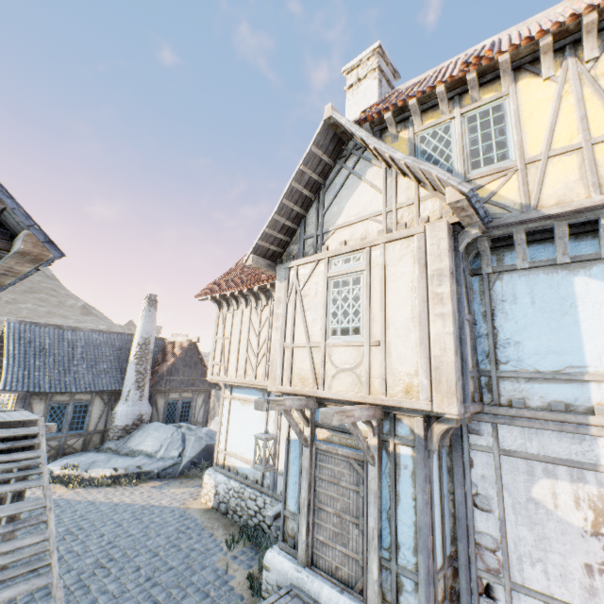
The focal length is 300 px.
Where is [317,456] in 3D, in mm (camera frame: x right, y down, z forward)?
(302, 2992, 5855)

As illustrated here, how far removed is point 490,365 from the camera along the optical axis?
16.8 feet

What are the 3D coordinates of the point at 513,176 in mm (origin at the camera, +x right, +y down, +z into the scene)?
(3494, -2078, 4980)

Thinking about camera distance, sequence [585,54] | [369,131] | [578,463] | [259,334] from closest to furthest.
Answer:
[578,463], [585,54], [369,131], [259,334]

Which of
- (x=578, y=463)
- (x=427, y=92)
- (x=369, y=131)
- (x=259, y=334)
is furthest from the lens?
(x=259, y=334)

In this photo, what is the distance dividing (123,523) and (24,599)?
296 cm

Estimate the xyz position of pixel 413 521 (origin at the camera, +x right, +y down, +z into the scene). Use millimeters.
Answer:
(1685, 3306, 4551)

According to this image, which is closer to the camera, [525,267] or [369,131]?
[525,267]

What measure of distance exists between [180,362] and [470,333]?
53.3ft

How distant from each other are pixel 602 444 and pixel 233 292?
9.09 metres

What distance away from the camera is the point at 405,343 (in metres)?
4.98

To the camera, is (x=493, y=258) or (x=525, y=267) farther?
(x=493, y=258)

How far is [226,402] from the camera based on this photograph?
10.8 meters

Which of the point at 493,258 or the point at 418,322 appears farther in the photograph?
the point at 493,258

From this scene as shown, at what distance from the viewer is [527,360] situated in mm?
4844

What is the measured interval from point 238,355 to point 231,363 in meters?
0.45

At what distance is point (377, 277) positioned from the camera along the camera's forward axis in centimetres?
558

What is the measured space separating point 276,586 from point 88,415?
13.1 metres

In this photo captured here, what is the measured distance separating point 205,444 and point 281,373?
9245 mm

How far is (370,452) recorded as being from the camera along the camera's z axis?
16.1 feet

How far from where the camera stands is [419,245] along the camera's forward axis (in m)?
5.12

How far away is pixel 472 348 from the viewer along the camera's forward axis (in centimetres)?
499

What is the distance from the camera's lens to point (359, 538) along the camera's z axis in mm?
4996
